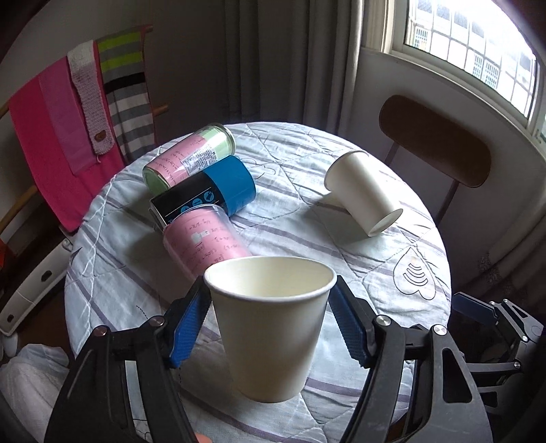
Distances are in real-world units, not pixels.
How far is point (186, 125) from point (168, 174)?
1.203 metres

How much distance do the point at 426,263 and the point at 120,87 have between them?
1.120 metres

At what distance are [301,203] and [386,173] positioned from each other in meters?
0.185

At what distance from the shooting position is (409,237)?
226 mm

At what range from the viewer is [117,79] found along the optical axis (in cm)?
55.4

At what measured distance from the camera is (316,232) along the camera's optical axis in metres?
0.232

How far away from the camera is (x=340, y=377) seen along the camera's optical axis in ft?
0.432

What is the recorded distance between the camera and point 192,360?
141 millimetres

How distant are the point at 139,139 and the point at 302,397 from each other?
1067mm

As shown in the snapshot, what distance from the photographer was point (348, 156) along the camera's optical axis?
0.719 ft

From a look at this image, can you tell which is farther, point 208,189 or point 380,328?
point 208,189

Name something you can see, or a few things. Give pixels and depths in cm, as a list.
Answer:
- upright cup (273, 327): 8.1 cm
- tipped cup (361, 190): 20.8 cm

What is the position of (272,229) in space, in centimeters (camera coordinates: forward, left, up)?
(23.4, -0.5, -0.6)

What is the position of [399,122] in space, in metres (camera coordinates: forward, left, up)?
(0.544, -0.440, 0.343)

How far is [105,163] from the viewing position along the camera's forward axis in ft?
2.364

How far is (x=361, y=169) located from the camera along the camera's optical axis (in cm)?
21.2

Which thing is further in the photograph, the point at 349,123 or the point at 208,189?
the point at 349,123

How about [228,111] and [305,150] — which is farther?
[228,111]
